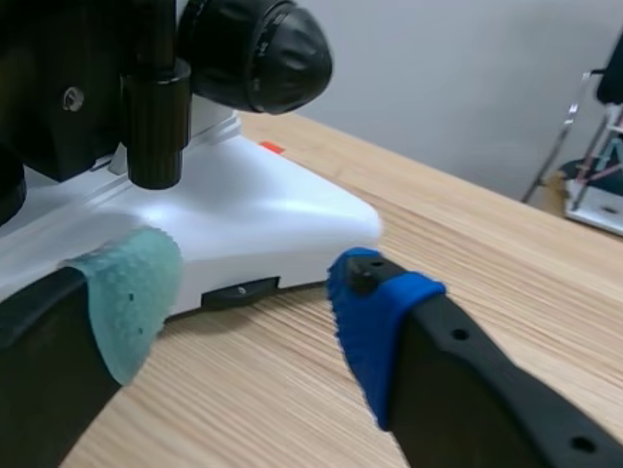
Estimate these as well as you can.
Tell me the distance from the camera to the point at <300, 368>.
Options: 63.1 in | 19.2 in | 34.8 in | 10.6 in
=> 10.6 in
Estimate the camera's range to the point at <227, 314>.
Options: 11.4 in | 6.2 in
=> 11.4 in
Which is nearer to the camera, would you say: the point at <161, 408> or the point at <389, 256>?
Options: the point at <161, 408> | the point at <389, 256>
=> the point at <161, 408>
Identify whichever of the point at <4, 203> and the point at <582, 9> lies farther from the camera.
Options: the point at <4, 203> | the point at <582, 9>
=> the point at <582, 9>
